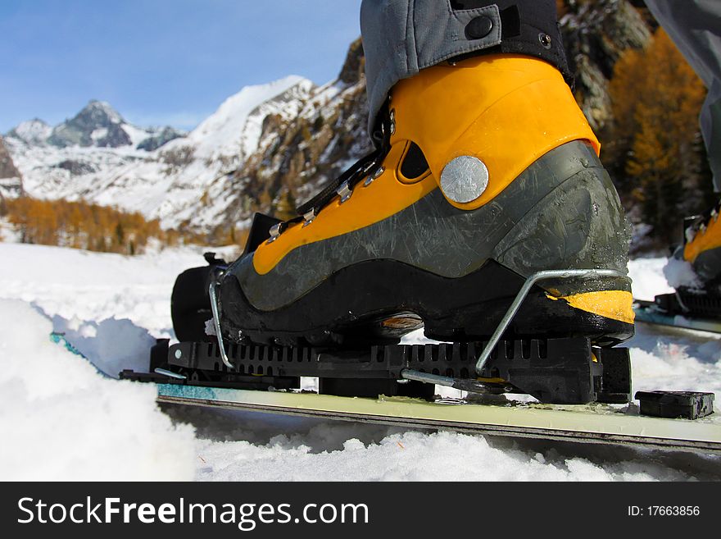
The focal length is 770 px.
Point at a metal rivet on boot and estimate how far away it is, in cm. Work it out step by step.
Position in the image: (464, 179)
Endpoints: (443, 194), (484, 164)
Size in the image = √((484 - 443)² + (194 - 164)²) = 51 px
True size ≈ 3.3 cm
Depth = focal length · true size / size in the image = 770 · 3.3 / 51 = 49.8 cm
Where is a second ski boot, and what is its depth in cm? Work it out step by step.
Position in the image: (442, 226)
Endpoints: (174, 321), (603, 170)
Size in the image = √((603 - 174)² + (321 - 170)²) = 455 px
True size ≈ 30.0 cm
Depth = focal length · true size / size in the image = 770 · 30.0 / 455 = 50.8 cm
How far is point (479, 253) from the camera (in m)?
0.504
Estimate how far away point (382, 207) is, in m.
0.524
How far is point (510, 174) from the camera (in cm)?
49.9
